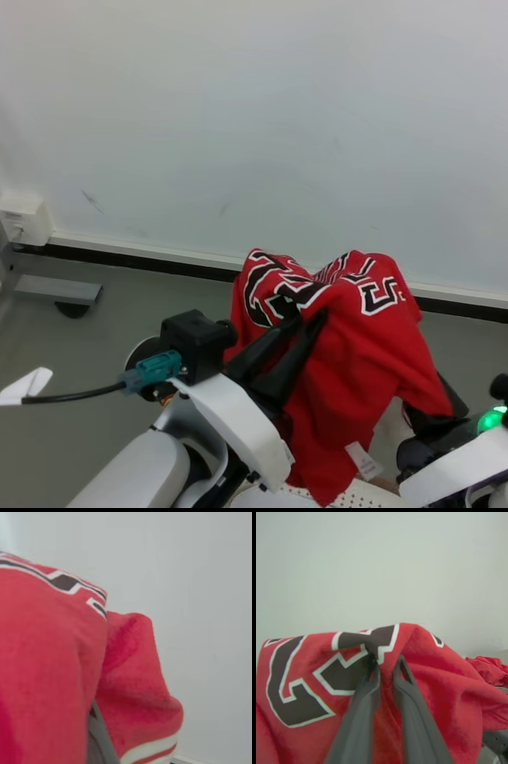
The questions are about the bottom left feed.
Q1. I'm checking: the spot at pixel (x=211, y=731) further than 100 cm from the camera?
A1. nope

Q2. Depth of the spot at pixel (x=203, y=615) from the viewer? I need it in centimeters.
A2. 62 cm

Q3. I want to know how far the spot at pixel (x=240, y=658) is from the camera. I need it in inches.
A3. 24 in

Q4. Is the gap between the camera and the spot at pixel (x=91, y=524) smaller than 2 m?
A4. yep

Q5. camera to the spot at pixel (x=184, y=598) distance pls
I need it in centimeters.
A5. 63 cm

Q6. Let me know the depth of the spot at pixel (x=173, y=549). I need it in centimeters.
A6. 61 cm

